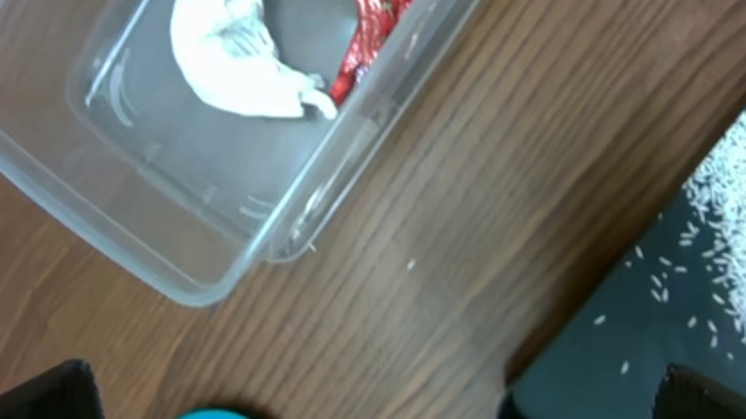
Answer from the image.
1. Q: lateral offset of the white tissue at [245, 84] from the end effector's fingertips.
left by 7.0 cm
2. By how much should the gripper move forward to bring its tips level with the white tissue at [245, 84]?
23.1 cm
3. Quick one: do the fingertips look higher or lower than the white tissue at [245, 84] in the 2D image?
lower
